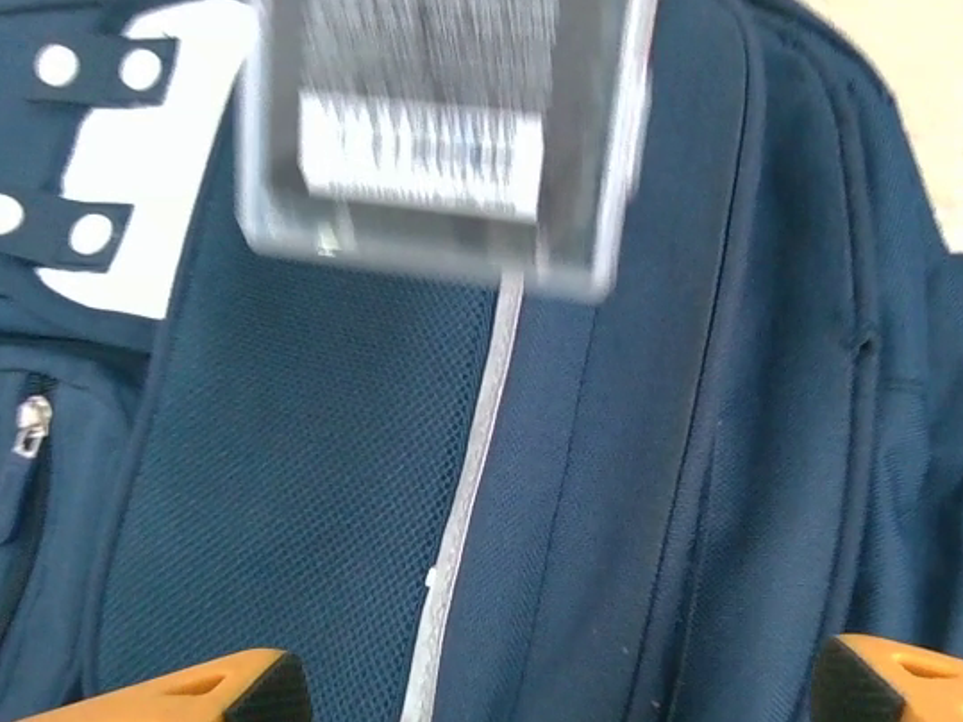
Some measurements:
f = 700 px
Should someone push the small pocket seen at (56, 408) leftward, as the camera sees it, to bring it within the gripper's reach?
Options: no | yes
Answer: no
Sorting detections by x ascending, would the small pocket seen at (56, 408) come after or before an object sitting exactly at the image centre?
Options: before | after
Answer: before
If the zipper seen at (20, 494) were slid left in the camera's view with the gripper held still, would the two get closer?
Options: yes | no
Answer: no
